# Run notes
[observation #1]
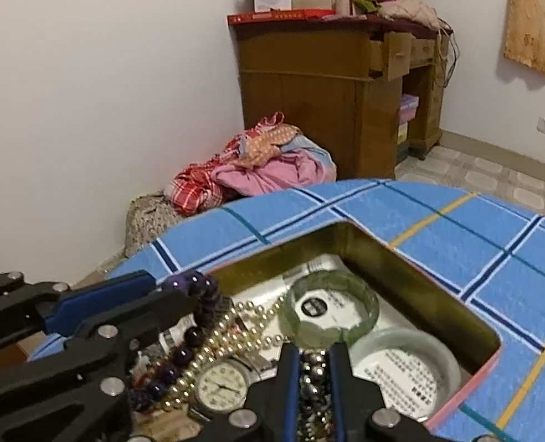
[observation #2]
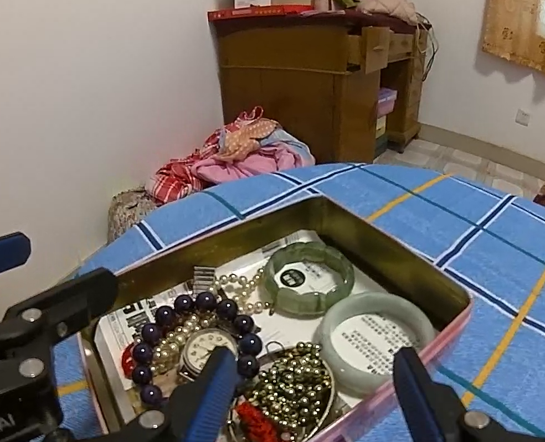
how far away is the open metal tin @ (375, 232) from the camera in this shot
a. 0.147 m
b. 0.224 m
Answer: b
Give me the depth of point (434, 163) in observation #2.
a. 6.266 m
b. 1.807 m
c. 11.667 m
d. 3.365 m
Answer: b
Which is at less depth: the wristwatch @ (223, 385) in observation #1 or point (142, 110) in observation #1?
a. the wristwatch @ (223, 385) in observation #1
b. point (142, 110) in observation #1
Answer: a
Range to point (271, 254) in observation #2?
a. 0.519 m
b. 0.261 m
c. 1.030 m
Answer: b
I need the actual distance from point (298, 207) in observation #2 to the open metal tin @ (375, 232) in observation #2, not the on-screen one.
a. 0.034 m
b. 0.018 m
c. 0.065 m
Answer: c
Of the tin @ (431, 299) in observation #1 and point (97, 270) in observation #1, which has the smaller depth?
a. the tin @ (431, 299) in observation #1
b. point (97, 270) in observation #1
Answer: a
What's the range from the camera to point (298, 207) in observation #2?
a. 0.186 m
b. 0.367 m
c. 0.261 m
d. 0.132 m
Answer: c
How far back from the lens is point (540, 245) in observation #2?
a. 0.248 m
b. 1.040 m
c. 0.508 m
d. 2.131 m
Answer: a
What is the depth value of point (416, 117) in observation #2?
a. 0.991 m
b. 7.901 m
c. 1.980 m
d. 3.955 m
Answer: c
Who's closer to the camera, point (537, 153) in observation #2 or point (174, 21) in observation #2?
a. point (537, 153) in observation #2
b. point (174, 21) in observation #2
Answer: b
